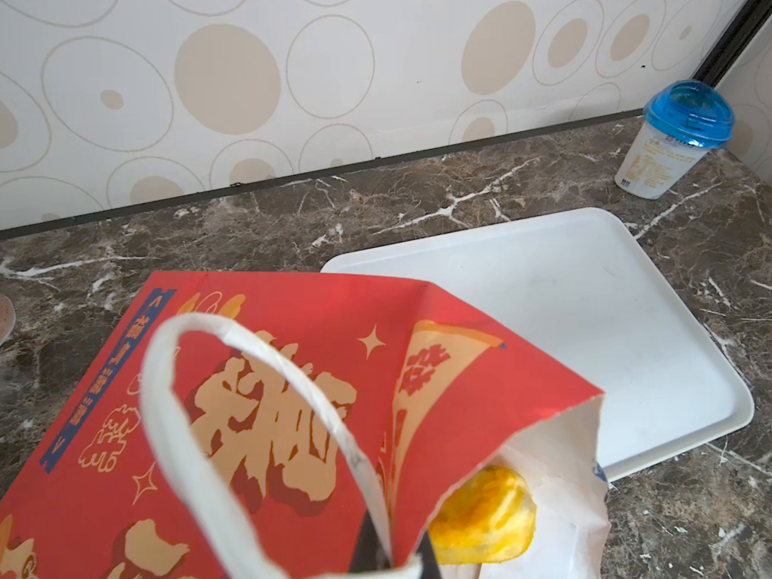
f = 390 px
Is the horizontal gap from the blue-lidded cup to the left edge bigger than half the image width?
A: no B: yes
B
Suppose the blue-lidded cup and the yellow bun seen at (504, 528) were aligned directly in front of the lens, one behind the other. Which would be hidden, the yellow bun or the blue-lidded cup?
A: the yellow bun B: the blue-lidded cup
B
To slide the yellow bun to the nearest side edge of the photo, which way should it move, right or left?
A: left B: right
B
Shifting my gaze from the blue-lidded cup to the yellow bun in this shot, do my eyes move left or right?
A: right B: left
B
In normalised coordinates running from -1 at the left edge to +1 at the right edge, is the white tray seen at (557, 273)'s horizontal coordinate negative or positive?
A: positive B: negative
A
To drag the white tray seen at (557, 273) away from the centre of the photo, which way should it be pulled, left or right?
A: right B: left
A
